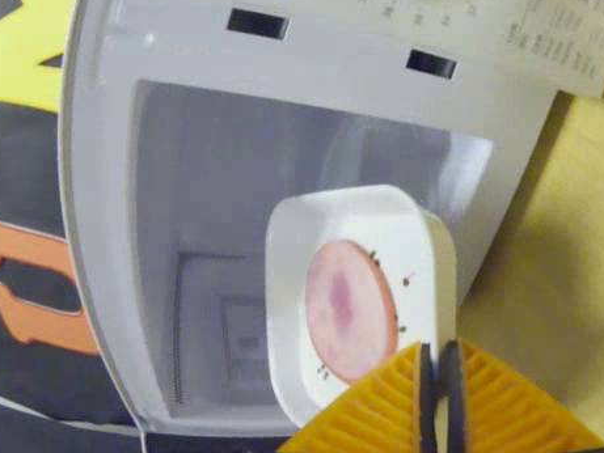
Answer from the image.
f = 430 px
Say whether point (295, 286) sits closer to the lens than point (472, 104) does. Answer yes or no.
No.

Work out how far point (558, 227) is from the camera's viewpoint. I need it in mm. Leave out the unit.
186

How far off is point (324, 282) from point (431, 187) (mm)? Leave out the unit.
88

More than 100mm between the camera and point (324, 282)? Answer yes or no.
Yes.

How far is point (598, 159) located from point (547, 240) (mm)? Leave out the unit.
57

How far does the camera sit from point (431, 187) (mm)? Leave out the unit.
236

